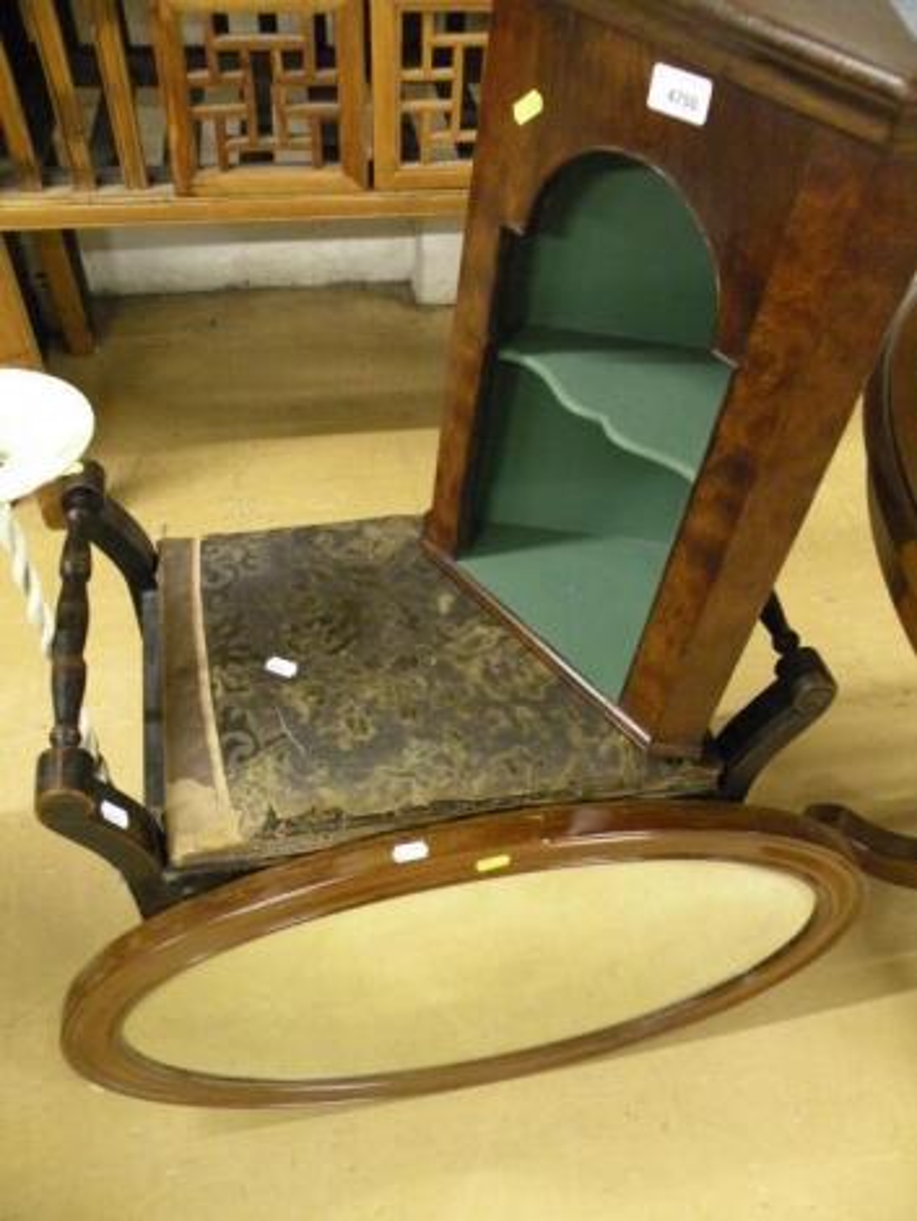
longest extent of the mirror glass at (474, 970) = 0.7 m
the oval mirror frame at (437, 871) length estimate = 0.7 m
